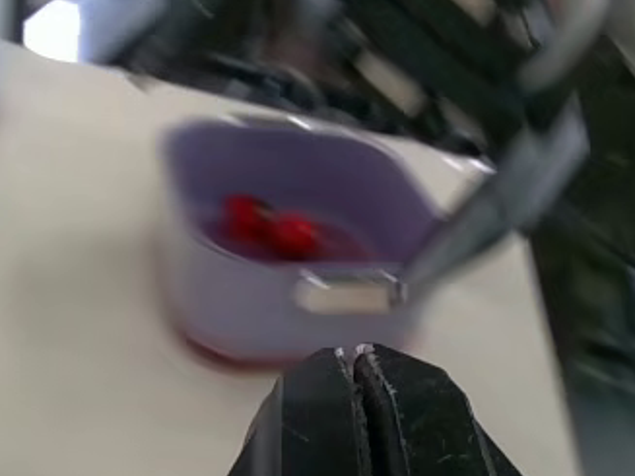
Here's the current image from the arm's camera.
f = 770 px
**Question:** The point at (523, 0) closer than the point at (435, 440)?
**Answer:** No.

**Question:** is the point at (472, 203) closer than 12 centimetres to the camera
**Answer:** No.

**Question:** Compare the depth of the point at (342, 245) and the point at (437, 381). Which is farther?
**Answer:** The point at (342, 245).

**Question:** From this vantage point, how far off is the point at (280, 440)? A rough figure will do. Say it as you would aloud.
**Answer:** Seven centimetres.

**Question:** Guess how far the point at (422, 459) is from the lens. A rough figure will do. Say it as you would aloud.
**Answer:** Seven centimetres.

